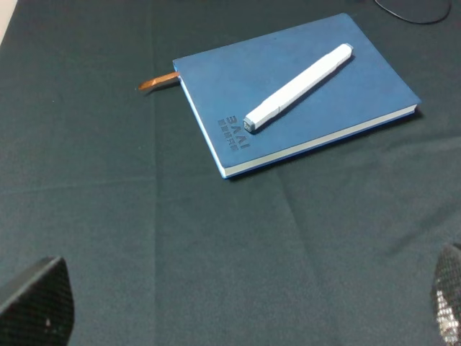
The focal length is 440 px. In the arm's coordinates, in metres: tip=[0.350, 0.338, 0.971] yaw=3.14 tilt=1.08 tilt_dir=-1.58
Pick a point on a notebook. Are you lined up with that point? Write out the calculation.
Notebook: pixel (360, 94)
Spot straight below the gripper: below the picture
Gap right in the picture ≈ 0.126 m
Gap up in the picture ≈ 0.276 m
Picture right, in the arm's axes = (cos(yaw), sin(yaw)) = (cos(3.14), sin(3.14)) = (-1.000, 0.002)
Picture up, in the arm's axes = (-sin(yaw), cos(yaw)) = (-0.002, -1.000)
Move = gap right × picture right + gap up × picture up = 0.126 × (-1.000, 0.002) + 0.276 × (-0.002, -1.000) = (-0.127, -0.276) m
Goal = tip + move = (0.350, 0.338) + (-0.127, -0.276) = (0.223, 0.062) m
Distance to move = √((-0.127)² + (-0.276)²) = 0.304 m
Lined up (within 0.02 m)? 0.304 ≥ 0.02, so no
